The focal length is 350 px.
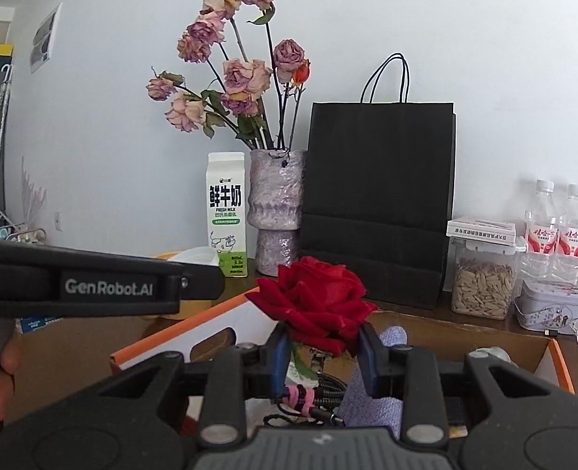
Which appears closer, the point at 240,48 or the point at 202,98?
the point at 202,98

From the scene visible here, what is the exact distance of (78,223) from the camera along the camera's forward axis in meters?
1.283

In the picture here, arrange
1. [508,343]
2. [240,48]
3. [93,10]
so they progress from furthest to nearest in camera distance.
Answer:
[93,10]
[240,48]
[508,343]

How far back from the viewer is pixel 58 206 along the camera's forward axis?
1.387 metres

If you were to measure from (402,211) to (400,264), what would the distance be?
0.280 ft

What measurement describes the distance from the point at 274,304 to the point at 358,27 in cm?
67.0

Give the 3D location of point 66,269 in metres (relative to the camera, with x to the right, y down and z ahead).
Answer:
(-0.056, 0.008, 0.075)

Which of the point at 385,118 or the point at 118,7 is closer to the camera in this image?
the point at 385,118

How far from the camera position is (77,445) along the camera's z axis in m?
0.046

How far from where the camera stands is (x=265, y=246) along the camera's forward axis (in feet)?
2.206

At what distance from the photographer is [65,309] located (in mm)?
74

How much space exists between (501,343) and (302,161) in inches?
17.67

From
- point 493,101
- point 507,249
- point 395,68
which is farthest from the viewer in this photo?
point 395,68

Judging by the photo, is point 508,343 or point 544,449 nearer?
point 544,449

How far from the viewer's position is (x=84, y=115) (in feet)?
3.845

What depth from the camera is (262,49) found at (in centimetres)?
73.2

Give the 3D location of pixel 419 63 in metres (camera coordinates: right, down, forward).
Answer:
(0.237, -0.326, 0.568)

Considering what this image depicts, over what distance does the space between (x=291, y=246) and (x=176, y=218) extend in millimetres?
432

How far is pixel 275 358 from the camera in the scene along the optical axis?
0.102 meters

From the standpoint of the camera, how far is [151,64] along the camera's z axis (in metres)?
0.931

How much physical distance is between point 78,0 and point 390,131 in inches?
66.73

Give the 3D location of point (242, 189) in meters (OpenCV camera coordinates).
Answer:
(-0.085, -0.083, 0.631)

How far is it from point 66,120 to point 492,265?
1.630 metres
